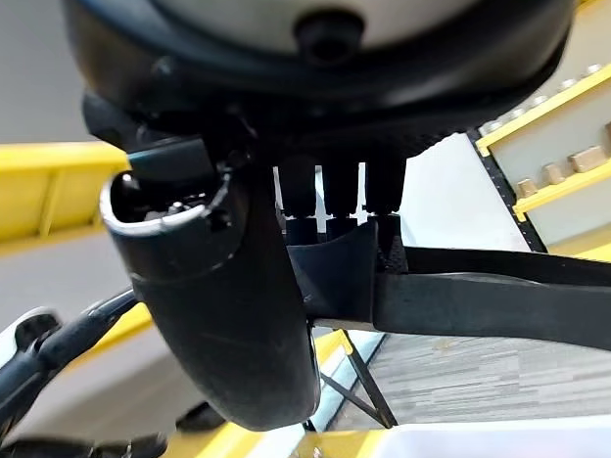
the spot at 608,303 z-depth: 7 cm
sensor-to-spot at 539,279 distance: 8 cm
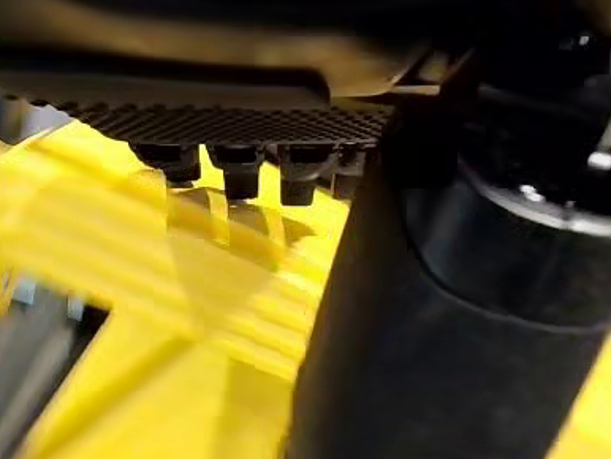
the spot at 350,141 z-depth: 9 cm
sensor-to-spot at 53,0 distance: 5 cm
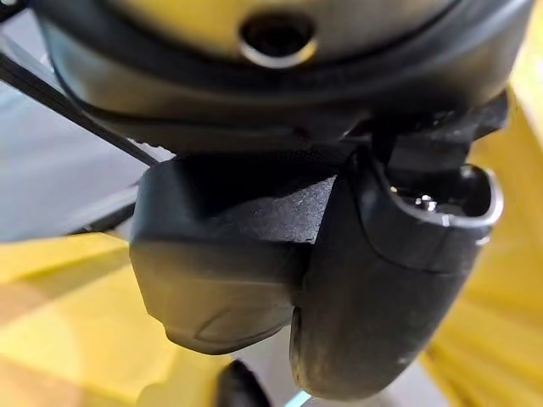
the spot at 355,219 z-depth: 6 cm
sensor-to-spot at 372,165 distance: 6 cm
